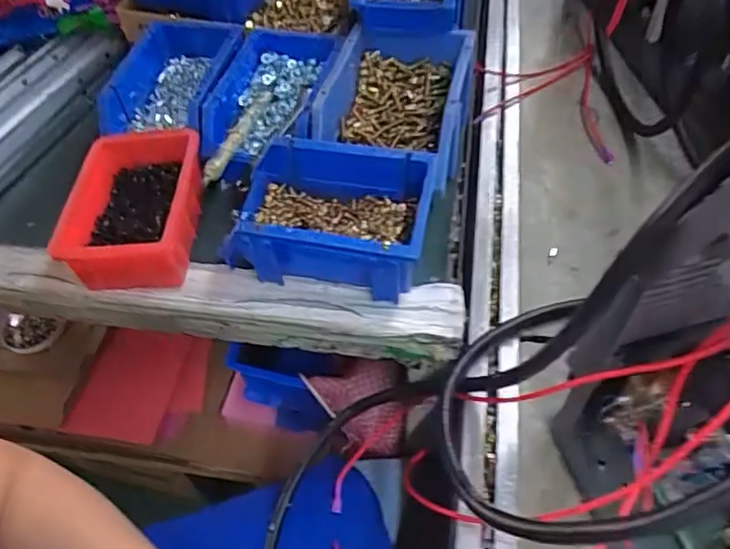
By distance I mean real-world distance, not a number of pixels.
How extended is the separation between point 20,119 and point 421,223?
0.466 meters

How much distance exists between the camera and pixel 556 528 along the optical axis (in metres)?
0.291

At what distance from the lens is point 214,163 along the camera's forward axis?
0.494 metres

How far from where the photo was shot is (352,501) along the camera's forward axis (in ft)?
1.754

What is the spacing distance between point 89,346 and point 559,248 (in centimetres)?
66.2

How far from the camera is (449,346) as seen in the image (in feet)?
1.442

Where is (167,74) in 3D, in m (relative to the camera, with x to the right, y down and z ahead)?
(-0.212, -0.213, 0.623)

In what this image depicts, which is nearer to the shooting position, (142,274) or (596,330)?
(596,330)

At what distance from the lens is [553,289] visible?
514mm

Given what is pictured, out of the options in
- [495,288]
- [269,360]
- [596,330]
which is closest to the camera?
[596,330]

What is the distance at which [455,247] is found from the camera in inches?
19.65

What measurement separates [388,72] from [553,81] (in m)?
0.209

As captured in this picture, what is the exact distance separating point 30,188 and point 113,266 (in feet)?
0.585

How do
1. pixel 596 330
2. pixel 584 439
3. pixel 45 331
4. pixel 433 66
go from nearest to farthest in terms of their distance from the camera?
pixel 596 330, pixel 584 439, pixel 433 66, pixel 45 331

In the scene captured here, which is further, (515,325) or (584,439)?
(515,325)

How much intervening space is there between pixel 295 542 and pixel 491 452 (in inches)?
8.04

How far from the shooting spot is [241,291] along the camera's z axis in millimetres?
479

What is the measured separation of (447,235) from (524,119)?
22.5cm

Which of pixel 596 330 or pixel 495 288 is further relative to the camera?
pixel 495 288

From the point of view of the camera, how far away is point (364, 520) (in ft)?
1.727

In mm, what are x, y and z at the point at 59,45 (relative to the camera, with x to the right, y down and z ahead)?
(-361, -271, 687)

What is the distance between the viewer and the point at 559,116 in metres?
0.633

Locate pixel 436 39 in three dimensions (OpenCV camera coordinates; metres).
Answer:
(0.068, -0.225, 0.565)
